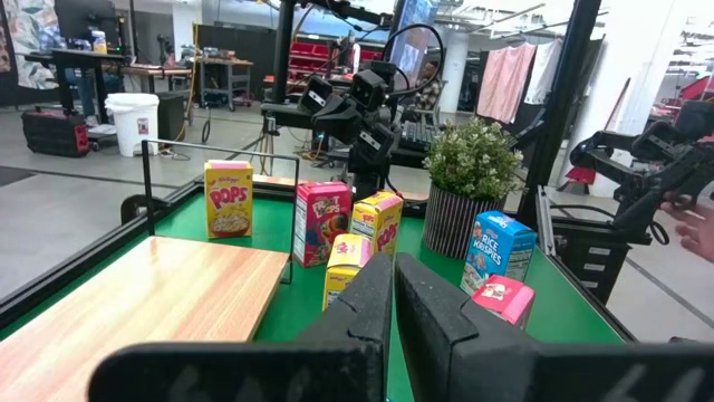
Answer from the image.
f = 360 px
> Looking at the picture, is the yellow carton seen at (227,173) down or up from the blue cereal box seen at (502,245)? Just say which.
up
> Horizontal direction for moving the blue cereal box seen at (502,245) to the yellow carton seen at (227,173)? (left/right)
left
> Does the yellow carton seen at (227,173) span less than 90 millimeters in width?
Yes
